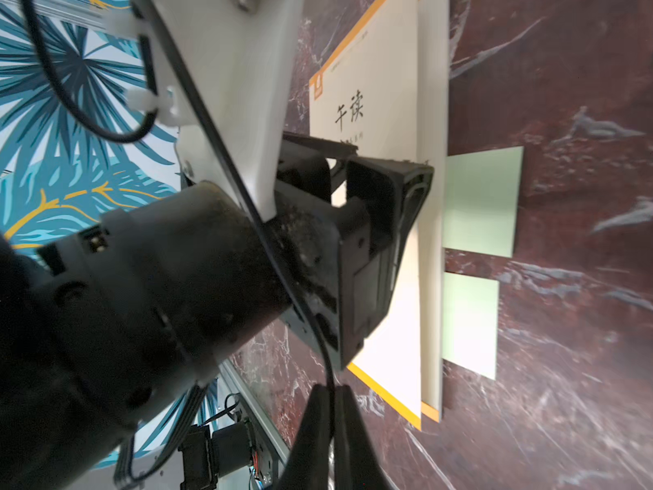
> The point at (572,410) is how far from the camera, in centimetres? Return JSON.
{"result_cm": 12.3}
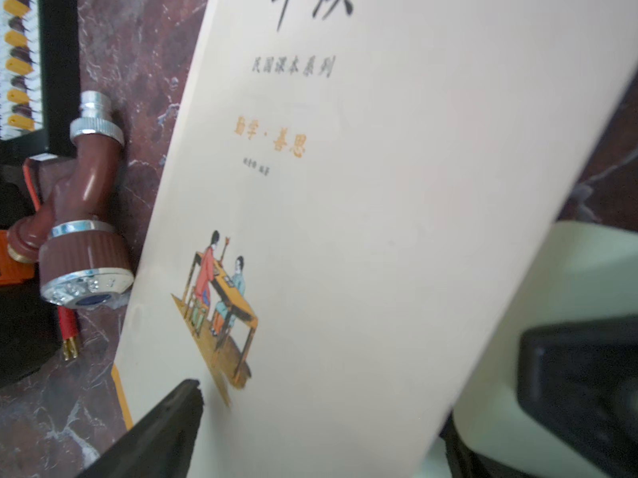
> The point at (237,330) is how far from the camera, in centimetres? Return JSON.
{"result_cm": 11.1}
